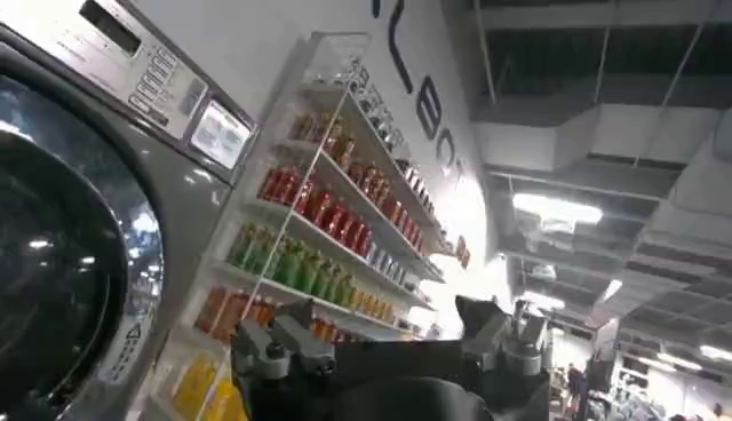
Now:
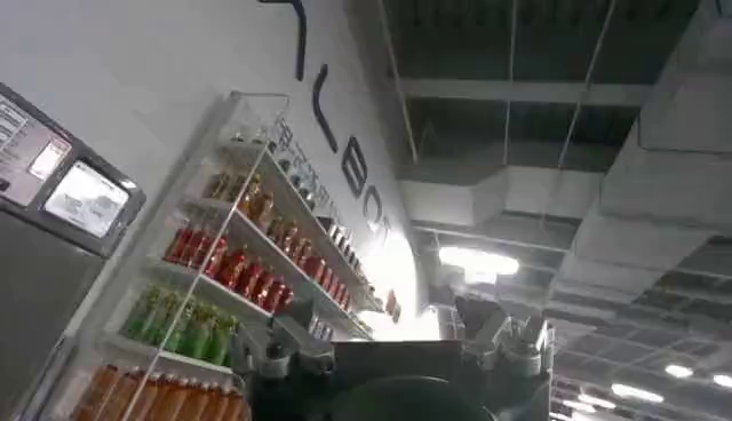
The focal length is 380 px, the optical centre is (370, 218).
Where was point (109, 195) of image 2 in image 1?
[235, 131]
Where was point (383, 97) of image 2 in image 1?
[462, 31]
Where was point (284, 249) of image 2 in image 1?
[363, 190]
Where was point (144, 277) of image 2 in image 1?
[243, 212]
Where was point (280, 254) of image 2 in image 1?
[360, 195]
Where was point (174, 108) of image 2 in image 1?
[261, 51]
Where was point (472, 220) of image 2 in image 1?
[553, 164]
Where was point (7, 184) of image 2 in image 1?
[166, 120]
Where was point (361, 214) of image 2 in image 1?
[435, 158]
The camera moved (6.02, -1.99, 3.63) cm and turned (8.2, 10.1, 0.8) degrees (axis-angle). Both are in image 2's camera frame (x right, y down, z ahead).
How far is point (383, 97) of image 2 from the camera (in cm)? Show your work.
In image 1: (462, 31)
Lens distortion: small
Without the rotation = (462, 31) rotated by (-8.2, -10.1, -0.8) degrees = (388, 98)
Shift in x = 388 − 383 = 5 px, too small to triangulate
Depth ≈ 417.1 cm
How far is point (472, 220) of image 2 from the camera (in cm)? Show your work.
In image 1: (553, 164)
Lens distortion: small
Without the rotation = (553, 164) rotated by (-8.2, -10.1, -0.8) degrees = (474, 219)
Shift in x = 474 − 472 = 2 px, too small to triangulate
Depth ≈ 532.6 cm
